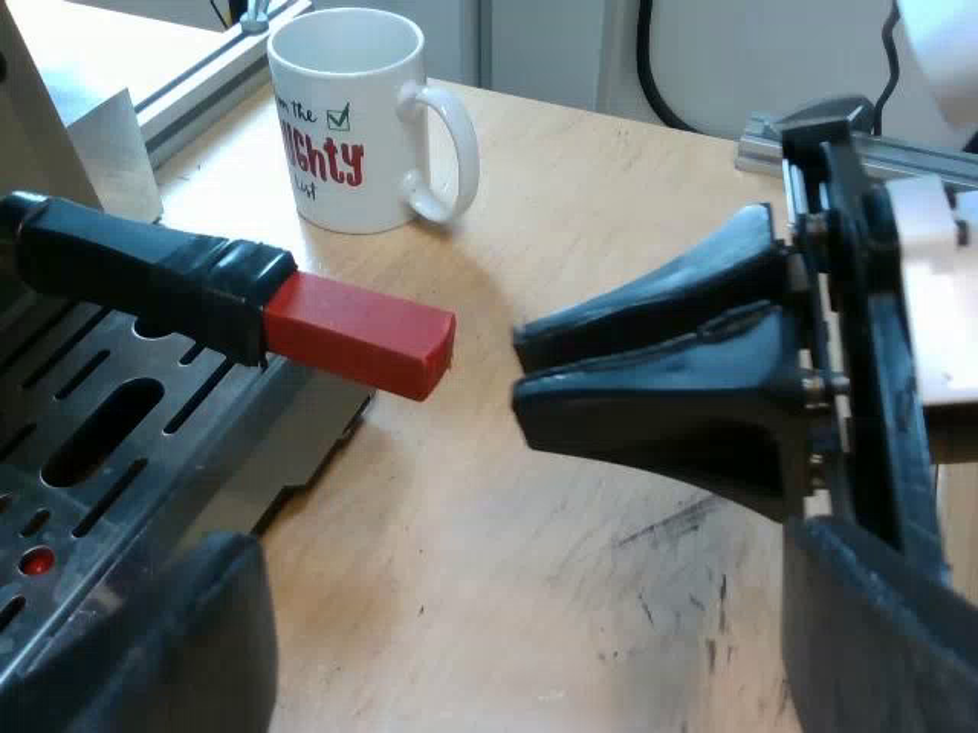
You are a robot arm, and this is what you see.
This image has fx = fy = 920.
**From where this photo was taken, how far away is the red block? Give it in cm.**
23.1 cm

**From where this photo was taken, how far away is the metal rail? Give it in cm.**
56.7 cm

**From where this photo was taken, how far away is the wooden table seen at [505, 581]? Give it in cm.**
36.0 cm

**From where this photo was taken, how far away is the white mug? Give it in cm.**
47.3 cm

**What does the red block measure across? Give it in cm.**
2.4 cm

